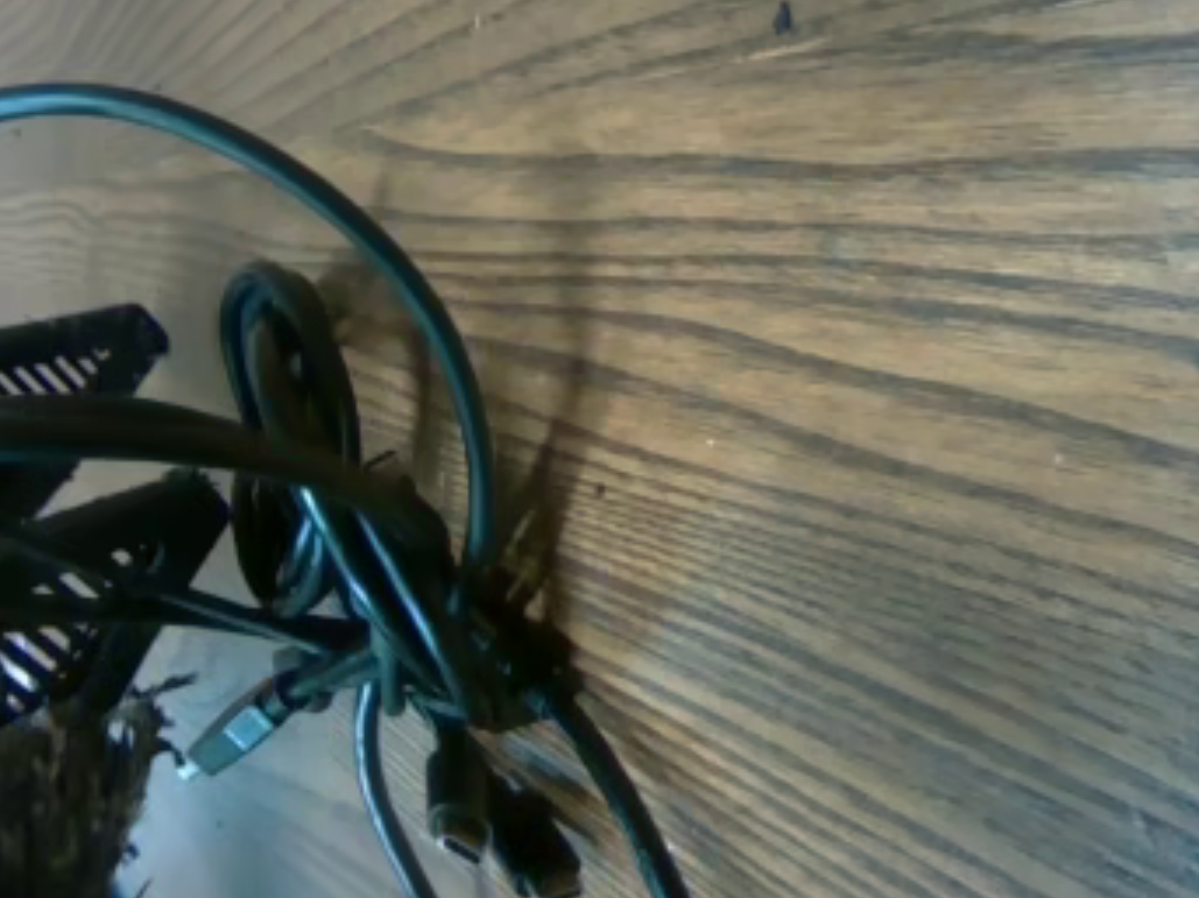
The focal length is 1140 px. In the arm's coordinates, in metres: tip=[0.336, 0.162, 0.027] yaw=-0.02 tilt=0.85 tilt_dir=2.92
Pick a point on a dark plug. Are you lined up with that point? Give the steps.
Dark plug: pixel (536, 861)
Where the gripper would land, going straight down: (985, 614)
Error right in the image ≈ -0.084 m
Error up in the image ≈ -0.083 m
Image right, in the arm's axes = (cos(yaw), sin(yaw)) = (cos(-0.02), sin(-0.02)) = (1.000, -0.020)
Image up, in the arm's axes = (-sin(yaw), cos(yaw)) = (0.020, 1.000)
Move = error right * image right + error up * image up = -0.084 * (1.000, -0.020) + (-0.083) * (0.020, 1.000) = (-0.086, -0.081) m
New position = tip + move = (0.336, 0.162) + (-0.086, -0.081) = (0.250, 0.081) m
Length of the move = sqrt((-0.086)^2 + (-0.081)^2) = 0.118 m
Lined up (within 0.02 m)? 0.118 >= 0.02, so no
